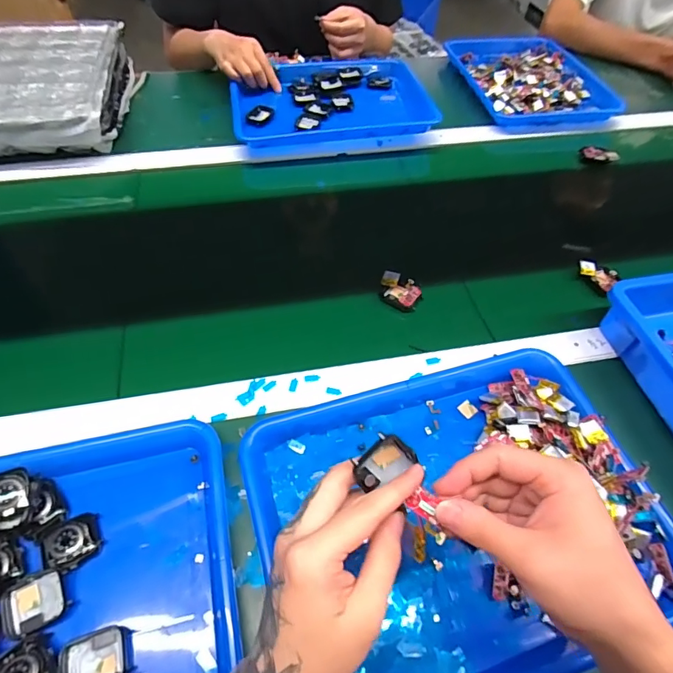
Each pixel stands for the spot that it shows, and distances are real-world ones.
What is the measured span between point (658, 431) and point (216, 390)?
1.462 feet

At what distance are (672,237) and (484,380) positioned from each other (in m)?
1.272

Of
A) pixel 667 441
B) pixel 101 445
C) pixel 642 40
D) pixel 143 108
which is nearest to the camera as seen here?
pixel 101 445

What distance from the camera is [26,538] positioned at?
1.163 ft

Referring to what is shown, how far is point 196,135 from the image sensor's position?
0.716 metres

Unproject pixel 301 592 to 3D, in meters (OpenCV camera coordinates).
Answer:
(-0.018, 0.132, 0.226)

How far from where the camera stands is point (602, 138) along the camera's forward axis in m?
0.803

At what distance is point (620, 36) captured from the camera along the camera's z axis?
0.854m

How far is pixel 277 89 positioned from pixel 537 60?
1.729 feet

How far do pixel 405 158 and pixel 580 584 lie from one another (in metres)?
0.664

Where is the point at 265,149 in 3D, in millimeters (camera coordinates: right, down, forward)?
(-111, -292, 689)

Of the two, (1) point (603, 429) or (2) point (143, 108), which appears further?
(2) point (143, 108)

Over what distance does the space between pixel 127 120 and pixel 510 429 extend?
2.428 ft

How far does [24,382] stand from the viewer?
2.708 feet

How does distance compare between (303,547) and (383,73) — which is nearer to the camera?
(303,547)

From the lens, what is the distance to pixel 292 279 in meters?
1.154

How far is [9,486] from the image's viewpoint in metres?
0.359

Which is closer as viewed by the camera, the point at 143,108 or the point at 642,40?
the point at 143,108

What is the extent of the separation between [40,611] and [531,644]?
1.205ft

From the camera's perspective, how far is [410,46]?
151.2 centimetres

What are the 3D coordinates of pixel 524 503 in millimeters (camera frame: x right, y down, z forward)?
(117, 104, 274)

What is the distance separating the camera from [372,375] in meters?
0.473

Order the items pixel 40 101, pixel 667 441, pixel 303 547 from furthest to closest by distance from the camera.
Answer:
pixel 40 101 > pixel 667 441 > pixel 303 547
